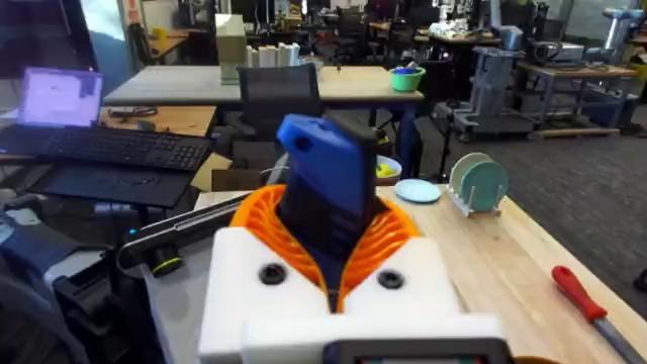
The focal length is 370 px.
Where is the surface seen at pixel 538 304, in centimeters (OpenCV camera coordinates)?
(34.7, 21.2, 60.8)

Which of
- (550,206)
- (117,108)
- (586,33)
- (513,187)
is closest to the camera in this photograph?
(117,108)

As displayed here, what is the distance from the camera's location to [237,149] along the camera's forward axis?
1250 millimetres

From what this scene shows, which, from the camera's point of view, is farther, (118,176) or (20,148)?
(20,148)

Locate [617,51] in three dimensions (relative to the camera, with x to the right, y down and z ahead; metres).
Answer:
(3.124, -1.359, 3.983)

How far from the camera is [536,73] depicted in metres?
3.74

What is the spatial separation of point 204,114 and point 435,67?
232.3 cm

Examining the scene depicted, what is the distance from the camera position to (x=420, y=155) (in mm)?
2616

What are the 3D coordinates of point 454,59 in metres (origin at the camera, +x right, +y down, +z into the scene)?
(1.534, -1.428, 4.482)

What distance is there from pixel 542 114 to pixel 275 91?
3193mm

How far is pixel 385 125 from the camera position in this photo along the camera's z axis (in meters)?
3.19

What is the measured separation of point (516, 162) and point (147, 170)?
321.1 cm

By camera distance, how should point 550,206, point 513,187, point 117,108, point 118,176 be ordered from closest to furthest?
point 118,176 < point 117,108 < point 550,206 < point 513,187

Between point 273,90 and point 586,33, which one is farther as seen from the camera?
point 586,33

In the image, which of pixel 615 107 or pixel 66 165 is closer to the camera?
pixel 66 165

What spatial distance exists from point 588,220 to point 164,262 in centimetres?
294.4

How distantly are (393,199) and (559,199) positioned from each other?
95.01 inches

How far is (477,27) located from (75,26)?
429.1 centimetres

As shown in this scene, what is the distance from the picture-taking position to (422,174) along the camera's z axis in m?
2.90

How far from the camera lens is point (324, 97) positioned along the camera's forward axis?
2269 mm

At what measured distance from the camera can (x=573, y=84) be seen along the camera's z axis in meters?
4.38

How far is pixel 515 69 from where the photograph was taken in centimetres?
410.5

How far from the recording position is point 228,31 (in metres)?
2.31
